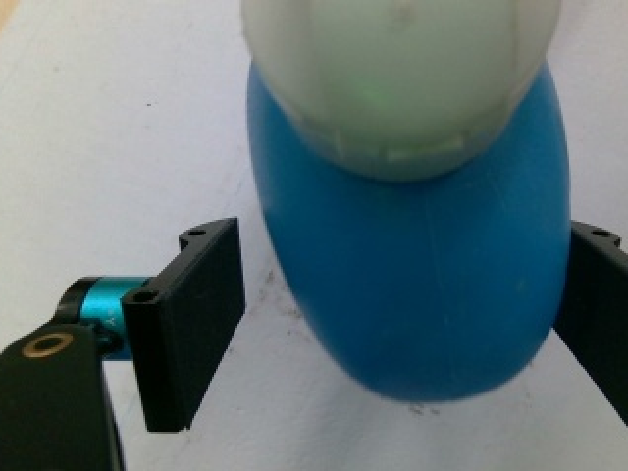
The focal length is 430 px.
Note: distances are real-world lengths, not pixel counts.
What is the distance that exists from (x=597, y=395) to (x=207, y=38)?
11.64 inches

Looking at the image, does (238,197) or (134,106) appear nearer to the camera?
(238,197)

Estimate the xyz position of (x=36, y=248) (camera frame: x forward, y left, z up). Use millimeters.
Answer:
(268, 164, -8)

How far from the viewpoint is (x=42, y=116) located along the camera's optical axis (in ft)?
0.93

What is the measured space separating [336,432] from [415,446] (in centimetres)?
3.9

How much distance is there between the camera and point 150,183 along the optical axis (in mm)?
261

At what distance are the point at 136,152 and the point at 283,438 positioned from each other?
185mm

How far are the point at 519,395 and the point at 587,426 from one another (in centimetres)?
3.4

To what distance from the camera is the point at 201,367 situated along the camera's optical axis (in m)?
0.09

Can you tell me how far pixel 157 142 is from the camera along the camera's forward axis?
265 millimetres

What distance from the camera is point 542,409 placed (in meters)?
0.20

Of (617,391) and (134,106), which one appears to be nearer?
(617,391)

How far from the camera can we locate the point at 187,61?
27.1cm

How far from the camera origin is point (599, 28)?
22.3 cm

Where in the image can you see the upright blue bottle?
(420, 285)

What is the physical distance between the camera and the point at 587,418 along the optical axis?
7.52 inches

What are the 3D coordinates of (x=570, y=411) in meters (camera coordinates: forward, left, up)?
(0.193, -0.123, -0.085)

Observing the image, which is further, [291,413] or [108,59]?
[108,59]
